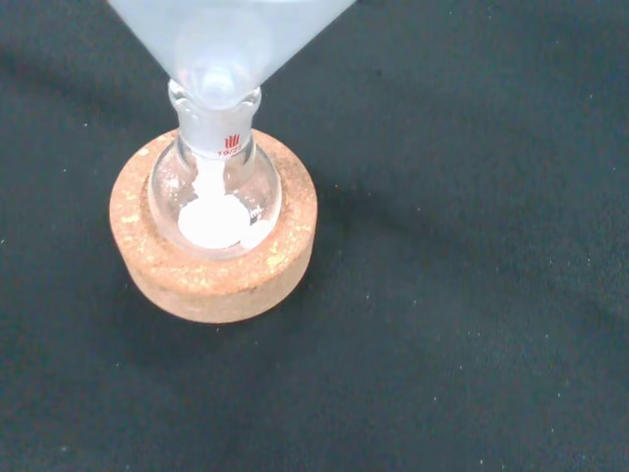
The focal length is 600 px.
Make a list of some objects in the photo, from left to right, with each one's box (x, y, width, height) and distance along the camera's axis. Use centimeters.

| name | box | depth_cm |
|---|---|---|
| cork ring stand | [110, 130, 207, 194] | 21.6 |
| clear glass flask | [147, 80, 135, 180] | 21.3 |
| white powder | [178, 159, 73, 90] | 22.0 |

